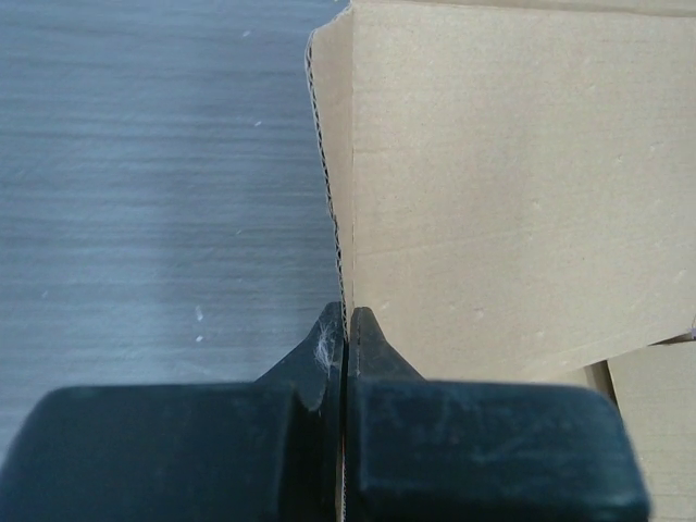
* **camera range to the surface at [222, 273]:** 29.9 centimetres.
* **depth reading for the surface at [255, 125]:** 31.5 centimetres.
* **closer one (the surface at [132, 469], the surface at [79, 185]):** The surface at [132, 469].
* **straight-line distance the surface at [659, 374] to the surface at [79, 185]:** 43.3 centimetres.
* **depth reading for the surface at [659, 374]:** 30.6 centimetres.
